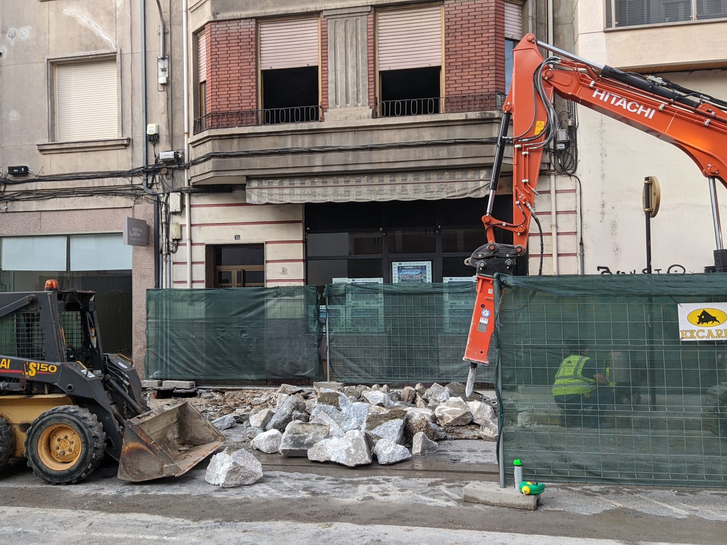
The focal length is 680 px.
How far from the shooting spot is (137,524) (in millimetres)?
5523

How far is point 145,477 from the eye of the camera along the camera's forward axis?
21.2 feet

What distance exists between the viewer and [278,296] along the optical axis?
12.1 m

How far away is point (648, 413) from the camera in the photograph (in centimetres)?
588

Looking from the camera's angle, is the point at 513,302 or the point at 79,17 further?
the point at 79,17

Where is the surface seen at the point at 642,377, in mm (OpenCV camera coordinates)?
(2344, 886, 5890)

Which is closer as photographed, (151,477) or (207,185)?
(151,477)

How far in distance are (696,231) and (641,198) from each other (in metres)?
1.16

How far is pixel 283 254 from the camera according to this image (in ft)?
44.7

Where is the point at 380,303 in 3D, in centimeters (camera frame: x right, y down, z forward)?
(29, 53, 1155)

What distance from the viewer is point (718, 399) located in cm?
584

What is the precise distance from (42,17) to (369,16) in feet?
24.2

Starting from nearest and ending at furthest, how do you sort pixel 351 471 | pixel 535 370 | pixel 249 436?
pixel 535 370
pixel 351 471
pixel 249 436

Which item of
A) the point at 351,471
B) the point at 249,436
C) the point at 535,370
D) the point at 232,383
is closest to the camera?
the point at 535,370

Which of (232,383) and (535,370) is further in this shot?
(232,383)

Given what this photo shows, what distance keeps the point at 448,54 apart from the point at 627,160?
12.7 ft

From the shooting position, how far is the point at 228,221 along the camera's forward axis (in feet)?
45.3

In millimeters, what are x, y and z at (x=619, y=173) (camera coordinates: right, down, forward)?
(4741, -1833, 12966)

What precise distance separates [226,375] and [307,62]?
615cm

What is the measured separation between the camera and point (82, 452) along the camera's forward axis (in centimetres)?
642

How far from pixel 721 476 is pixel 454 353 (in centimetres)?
567

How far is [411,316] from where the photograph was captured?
449 inches

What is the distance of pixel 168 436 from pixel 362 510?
8.54 feet
